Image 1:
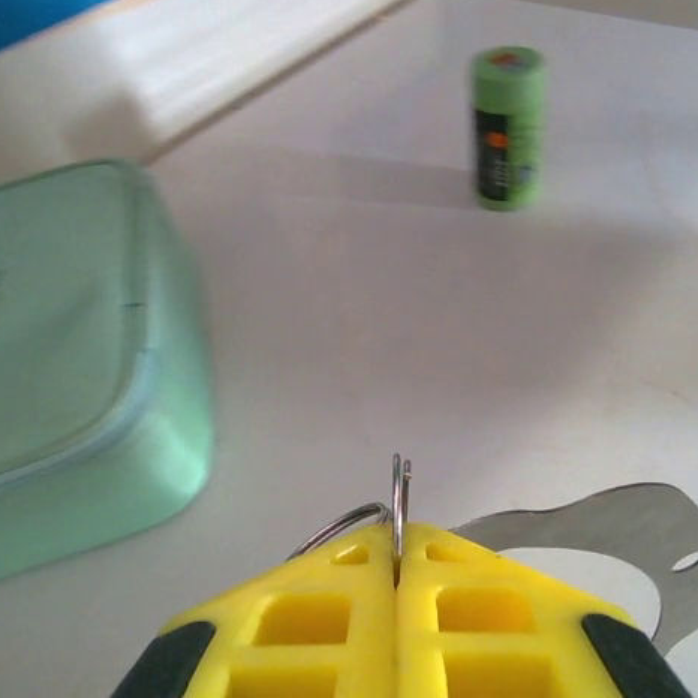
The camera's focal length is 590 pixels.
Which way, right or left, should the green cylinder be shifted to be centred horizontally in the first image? left
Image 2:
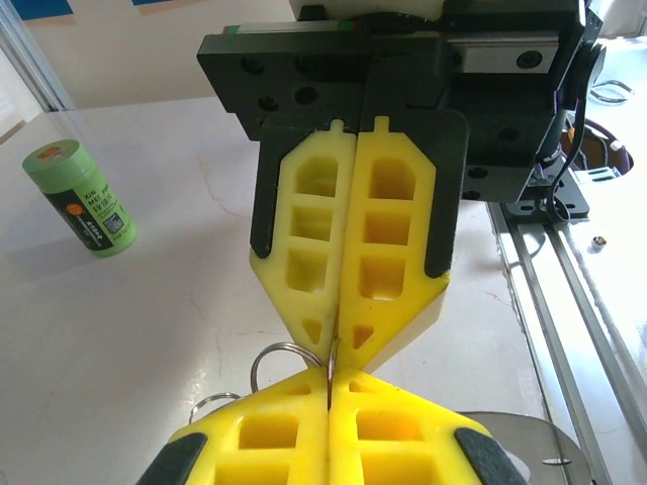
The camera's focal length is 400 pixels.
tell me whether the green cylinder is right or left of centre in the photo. left
